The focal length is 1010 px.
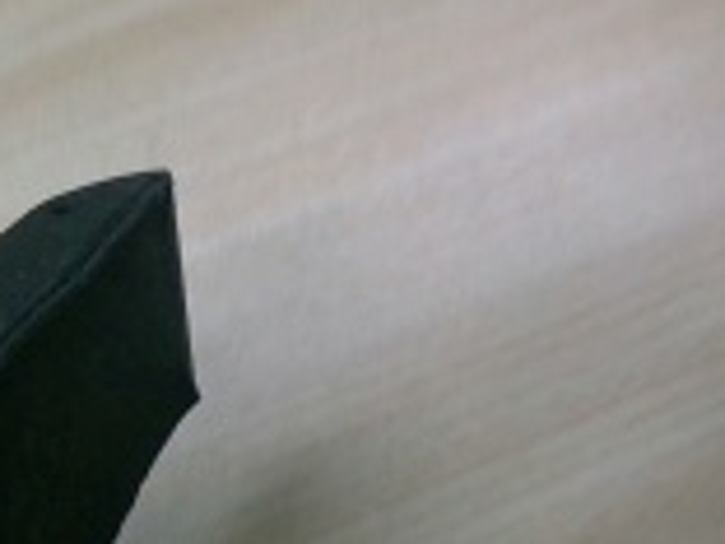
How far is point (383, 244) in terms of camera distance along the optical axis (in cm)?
12.2

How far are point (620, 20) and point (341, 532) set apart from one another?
0.245 ft

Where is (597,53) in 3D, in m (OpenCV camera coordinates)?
(0.031, -0.029, 0.130)

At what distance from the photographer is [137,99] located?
133 mm

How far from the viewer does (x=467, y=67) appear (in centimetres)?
13.1

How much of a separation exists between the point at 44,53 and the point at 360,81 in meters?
0.041

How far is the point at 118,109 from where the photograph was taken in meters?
0.133

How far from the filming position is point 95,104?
0.437ft

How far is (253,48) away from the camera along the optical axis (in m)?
0.134

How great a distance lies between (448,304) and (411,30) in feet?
0.127

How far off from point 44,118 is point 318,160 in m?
0.035

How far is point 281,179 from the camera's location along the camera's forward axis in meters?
0.127

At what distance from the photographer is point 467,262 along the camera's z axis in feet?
0.397

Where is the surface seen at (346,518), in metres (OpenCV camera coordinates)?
(-0.001, 0.026, 0.113)

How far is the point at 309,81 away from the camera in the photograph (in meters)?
0.132

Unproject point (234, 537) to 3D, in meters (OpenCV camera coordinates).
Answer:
(-0.013, 0.028, 0.113)
